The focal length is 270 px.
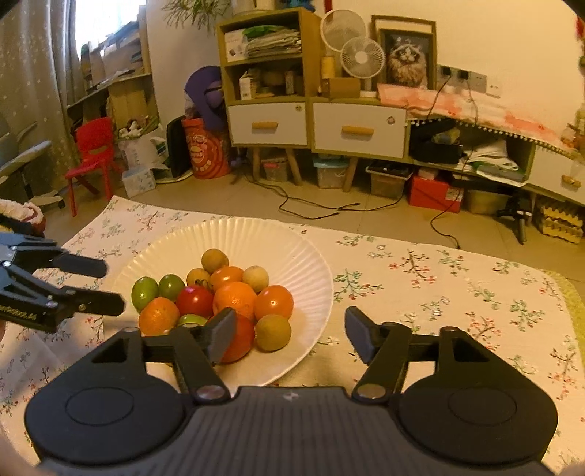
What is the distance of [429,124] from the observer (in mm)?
809

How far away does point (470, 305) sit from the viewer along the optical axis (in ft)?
0.735

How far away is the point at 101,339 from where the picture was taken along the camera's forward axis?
22.6 centimetres

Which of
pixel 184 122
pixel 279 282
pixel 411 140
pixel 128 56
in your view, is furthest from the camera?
pixel 128 56

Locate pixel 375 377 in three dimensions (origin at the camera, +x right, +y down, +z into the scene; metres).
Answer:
(0.022, 0.033, 0.062)

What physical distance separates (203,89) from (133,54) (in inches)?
37.42

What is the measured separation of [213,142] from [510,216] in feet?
4.689

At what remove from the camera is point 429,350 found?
8.0cm

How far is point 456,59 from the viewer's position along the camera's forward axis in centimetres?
78.7

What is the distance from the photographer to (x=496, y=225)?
2.875 feet

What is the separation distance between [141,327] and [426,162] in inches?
40.29

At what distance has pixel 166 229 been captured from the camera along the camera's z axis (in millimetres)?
377

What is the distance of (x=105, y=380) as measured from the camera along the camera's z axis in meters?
0.051

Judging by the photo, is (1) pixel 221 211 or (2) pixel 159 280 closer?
(2) pixel 159 280

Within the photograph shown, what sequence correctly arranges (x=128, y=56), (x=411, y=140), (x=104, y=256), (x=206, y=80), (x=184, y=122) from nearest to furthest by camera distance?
(x=104, y=256), (x=411, y=140), (x=206, y=80), (x=184, y=122), (x=128, y=56)

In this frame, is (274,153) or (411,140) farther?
(274,153)

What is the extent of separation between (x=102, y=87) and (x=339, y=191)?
162.3 centimetres

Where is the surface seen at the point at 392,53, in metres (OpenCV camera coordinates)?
(0.439, -0.841, 0.884)

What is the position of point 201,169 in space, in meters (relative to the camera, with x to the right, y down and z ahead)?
(-0.476, -0.428, 1.355)

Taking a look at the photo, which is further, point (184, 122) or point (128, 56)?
point (128, 56)

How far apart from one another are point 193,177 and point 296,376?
4.725ft

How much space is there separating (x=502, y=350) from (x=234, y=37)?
4.218ft

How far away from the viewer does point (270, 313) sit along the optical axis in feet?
0.660
